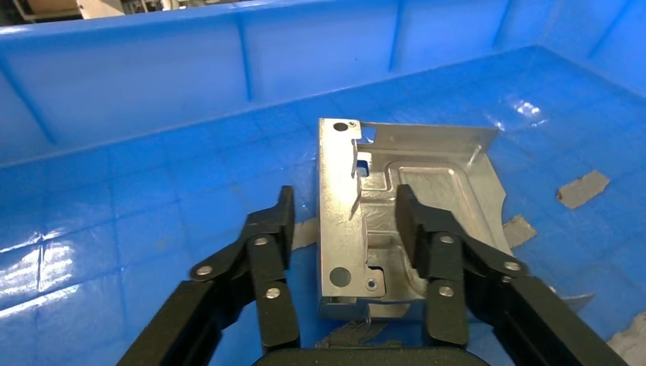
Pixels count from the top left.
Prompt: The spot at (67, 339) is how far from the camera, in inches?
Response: Roughly 6.8 inches.

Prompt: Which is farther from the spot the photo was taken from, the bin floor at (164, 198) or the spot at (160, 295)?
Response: The bin floor at (164, 198).

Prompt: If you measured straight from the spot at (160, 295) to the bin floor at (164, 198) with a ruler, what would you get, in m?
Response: Best guess: 0.080 meters.

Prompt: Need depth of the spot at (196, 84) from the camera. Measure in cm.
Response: I'd estimate 28.4 centimeters.

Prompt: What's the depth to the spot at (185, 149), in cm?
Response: It's roughly 28.5 centimeters from the lens.

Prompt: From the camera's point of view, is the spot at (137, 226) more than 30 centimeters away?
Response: No

